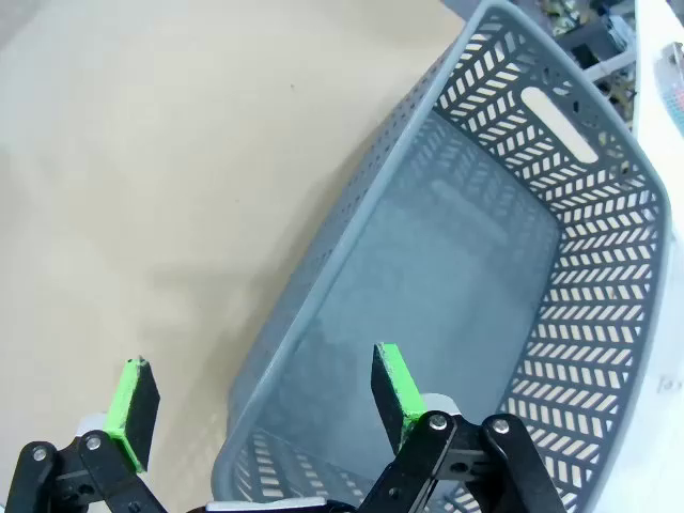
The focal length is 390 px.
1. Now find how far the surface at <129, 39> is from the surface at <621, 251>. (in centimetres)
About 41.9 cm.
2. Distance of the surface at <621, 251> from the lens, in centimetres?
About 25.9 cm.
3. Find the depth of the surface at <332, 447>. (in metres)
About 0.244 m.
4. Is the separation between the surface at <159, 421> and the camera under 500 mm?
Yes.
